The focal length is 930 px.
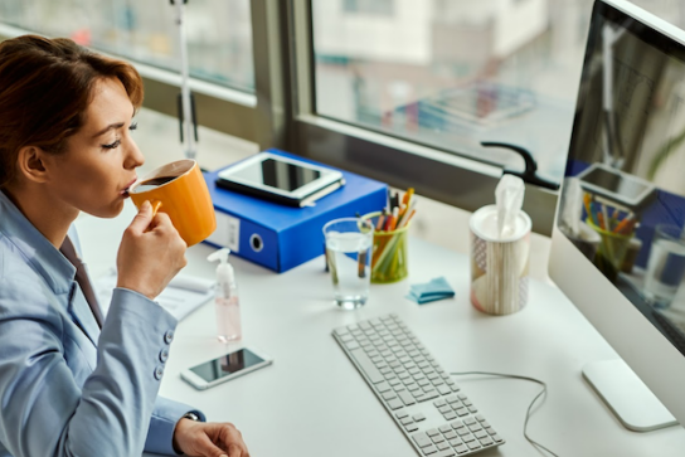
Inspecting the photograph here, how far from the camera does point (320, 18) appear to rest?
2171mm

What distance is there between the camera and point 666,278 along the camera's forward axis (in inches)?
47.8

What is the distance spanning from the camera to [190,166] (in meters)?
1.34

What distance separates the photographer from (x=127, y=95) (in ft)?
4.05

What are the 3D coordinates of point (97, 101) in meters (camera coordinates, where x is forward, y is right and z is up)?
(1.15, -0.30, 0.16)

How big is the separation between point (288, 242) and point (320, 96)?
616 mm

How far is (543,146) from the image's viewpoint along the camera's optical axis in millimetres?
1910

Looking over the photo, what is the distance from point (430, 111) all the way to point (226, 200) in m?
0.53

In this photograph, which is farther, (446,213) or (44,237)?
(446,213)

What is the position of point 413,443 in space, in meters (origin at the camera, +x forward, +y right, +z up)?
(1.26, 0.10, -0.29)

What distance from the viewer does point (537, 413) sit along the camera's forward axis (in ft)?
4.37

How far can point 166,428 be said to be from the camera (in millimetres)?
1250

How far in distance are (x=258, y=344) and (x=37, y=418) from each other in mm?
522

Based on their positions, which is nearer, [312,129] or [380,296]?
[380,296]

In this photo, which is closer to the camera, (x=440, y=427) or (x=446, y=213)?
(x=440, y=427)

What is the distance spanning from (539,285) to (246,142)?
3.20 feet

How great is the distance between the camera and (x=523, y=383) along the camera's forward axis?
4.61 feet

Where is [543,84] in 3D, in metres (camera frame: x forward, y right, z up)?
(1.86, 0.40, 0.29)

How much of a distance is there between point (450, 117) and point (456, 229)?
25cm

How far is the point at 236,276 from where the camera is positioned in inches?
69.1

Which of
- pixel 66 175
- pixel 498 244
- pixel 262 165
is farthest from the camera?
pixel 262 165

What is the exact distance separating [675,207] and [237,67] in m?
1.45

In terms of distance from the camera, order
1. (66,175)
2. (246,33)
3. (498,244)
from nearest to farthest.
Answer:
(66,175) < (498,244) < (246,33)
